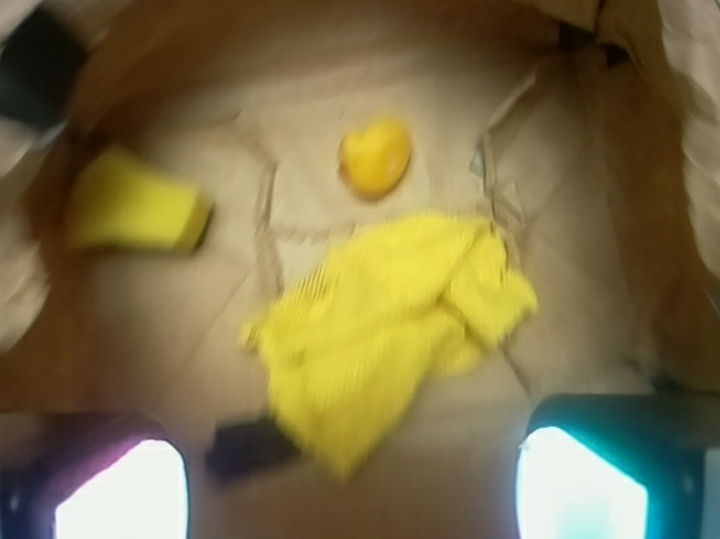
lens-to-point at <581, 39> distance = 192 mm.
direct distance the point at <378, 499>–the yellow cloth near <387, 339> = 76 mm.
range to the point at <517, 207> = 199 mm.
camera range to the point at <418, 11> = 191 mm.
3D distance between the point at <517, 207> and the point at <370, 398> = 104 mm.
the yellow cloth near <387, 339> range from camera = 169 mm.
